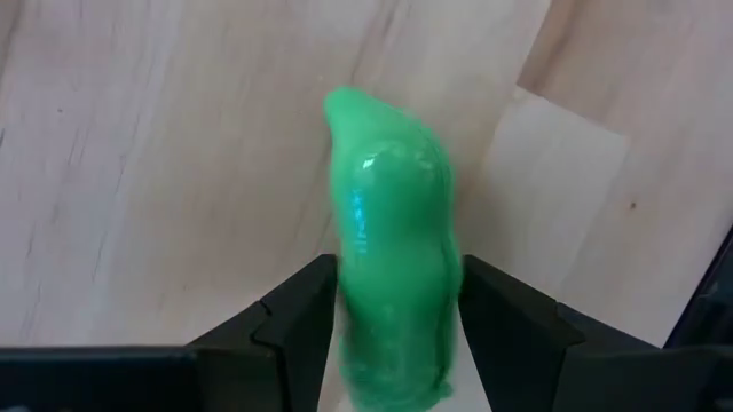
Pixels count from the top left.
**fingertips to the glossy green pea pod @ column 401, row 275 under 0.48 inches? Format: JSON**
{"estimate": false}

